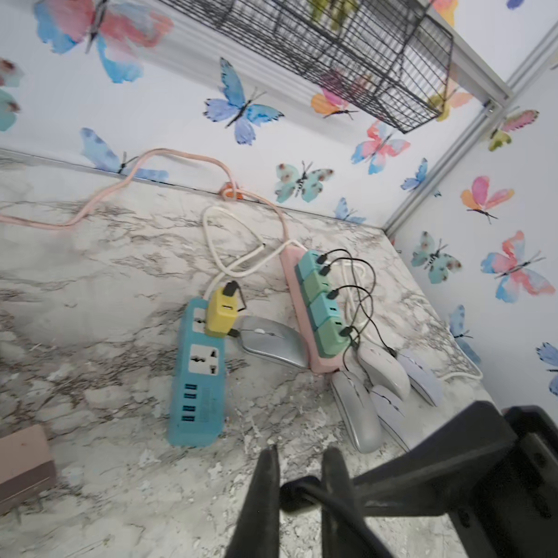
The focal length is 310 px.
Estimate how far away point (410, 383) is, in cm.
55.8
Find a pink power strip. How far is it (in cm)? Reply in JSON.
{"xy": [322, 365], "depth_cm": 45.3}
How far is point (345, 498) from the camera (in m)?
0.072
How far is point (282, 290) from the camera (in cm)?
54.0
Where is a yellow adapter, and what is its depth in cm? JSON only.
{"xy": [223, 301], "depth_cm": 36.4}
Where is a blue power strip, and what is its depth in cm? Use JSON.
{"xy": [198, 382], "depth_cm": 33.9}
